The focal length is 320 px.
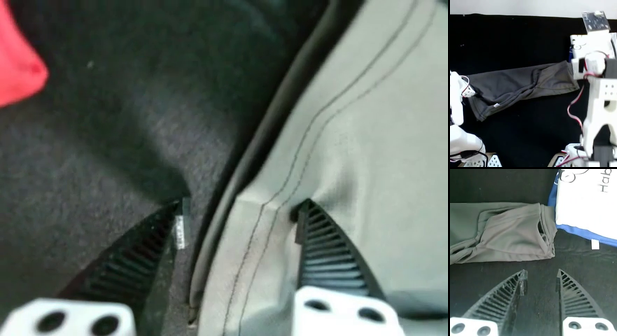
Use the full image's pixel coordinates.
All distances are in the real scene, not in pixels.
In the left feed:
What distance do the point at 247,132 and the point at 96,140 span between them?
6.2 cm

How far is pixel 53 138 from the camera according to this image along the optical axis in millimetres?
130

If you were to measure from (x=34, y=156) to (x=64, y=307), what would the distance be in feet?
0.276

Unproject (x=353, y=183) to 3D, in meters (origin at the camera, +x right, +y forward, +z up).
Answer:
(0.053, 0.130, -0.006)

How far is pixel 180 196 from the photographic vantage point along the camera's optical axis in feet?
0.435

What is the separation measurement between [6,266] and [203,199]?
10.2 cm

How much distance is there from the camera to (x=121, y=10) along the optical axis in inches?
4.48

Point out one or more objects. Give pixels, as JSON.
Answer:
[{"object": "red shirt", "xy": [17, 66]}]

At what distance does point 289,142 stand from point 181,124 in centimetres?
4.3

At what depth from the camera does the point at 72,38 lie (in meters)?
0.117

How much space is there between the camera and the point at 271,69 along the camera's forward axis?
11.9 cm

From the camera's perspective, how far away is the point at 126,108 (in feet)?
0.410

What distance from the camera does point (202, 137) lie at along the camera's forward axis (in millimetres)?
126

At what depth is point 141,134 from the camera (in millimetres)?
128

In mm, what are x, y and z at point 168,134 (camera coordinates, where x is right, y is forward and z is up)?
(-22, 127, 14)
